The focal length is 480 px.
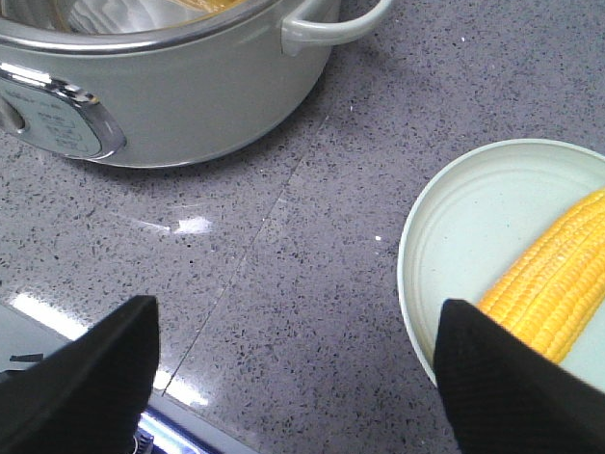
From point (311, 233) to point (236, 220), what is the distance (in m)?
0.05

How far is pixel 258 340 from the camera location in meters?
0.30

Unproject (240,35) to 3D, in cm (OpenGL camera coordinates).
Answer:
(-2.8, 8.5, -21.0)

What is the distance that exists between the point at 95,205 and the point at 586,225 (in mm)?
307

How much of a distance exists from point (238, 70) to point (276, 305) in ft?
0.48

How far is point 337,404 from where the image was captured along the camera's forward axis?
0.29 metres

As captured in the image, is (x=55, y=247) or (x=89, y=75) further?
(x=55, y=247)

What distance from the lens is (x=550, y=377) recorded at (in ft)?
0.28

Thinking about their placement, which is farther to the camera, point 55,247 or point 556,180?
point 556,180

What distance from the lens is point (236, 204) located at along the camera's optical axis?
322 millimetres

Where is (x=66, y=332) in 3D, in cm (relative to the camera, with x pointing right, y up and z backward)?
(-14.1, -6.3, -29.0)

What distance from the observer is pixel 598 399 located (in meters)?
0.08

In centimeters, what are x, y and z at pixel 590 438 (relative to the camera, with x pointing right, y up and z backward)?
(3.9, -2.8, -6.5)

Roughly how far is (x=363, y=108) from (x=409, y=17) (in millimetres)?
94

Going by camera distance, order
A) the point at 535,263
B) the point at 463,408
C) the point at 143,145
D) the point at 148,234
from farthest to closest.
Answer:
1. the point at 148,234
2. the point at 535,263
3. the point at 143,145
4. the point at 463,408

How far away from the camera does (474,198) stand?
32.3 centimetres

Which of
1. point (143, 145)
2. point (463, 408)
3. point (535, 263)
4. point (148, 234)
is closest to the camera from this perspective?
point (463, 408)

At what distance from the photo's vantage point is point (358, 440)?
0.29 metres

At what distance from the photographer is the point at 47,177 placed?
0.32 metres

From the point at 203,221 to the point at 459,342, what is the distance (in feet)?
0.77

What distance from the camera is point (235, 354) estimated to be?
0.29 metres

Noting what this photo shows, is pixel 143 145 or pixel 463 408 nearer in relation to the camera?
pixel 463 408

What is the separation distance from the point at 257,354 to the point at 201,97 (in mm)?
155
